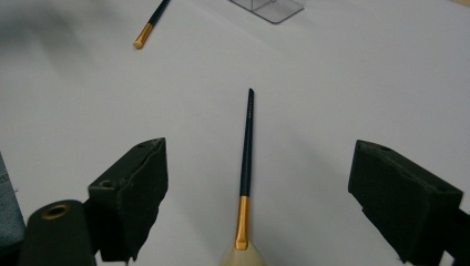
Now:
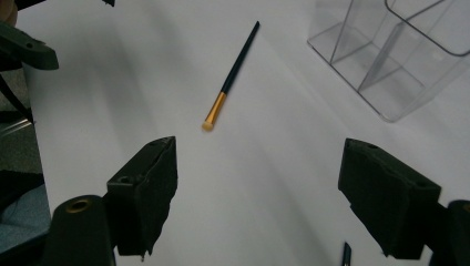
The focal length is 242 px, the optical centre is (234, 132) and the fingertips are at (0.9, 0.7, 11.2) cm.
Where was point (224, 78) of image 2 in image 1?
[152, 14]
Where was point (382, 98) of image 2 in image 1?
[269, 9]
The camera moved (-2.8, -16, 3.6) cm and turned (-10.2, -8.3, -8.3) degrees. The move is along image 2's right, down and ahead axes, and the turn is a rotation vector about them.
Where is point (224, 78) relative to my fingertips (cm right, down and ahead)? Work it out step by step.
Match in image 1: (152, 14)
Lens distortion: small
Without the rotation = (152, 14) rotated by (10.2, 8.3, 8.3) degrees = (205, -49)
Disparity in y = -49 - 78 = -127 px
Pixels from centre = -49 - 132 = -181 px
Depth = (focal length × move down - pixels from centre × move ahead) / disparity = (242 × (-16) - (-181) × 3.6) / (-127) = (-3872 - (-651.6)) / (-127) = -3220.4 / (-127) = 25.4 cm
Right of the camera = (x - centre x) × depth / focal length = (224 - 234) × 25.4 / 242 = -1.0 cm
Down from the camera = (y - centre y) × depth / focal length = (78 - 132) × 25.4 / 242 = -5.7 cm
Offset = (right, down, depth) - fingertips = (-1.0, -5.7, 25.4) - (0.9, 0.7, 11.2) = (-1.9, -6.4, 14.2) cm
Between the fingers? no
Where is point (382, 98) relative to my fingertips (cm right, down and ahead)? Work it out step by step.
Match in image 1: (269, 9)
Lens distortion: small
Without the rotation = (269, 9) rotated by (10.2, 8.3, 8.3) degrees = (336, -47)
Disparity in y = -47 - 98 = -145 px
Pixels from centre = -47 - 132 = -179 px
Depth = (focal length × move down - pixels from centre × move ahead) / disparity = (242 × (-16) - (-179) × 3.6) / (-145) = (-3872 - (-644.4)) / (-145) = -3227.6 / (-145) = 22.3 cm
Right of the camera ≈ 13.8 cm
Down from the camera ≈ -3.2 cm
Offset = (right, down, depth) - fingertips = (13.8, -3.2, 22.3) - (0.9, 0.7, 11.2) = (12.9, -3.9, 11.1) cm
Between the fingers? no
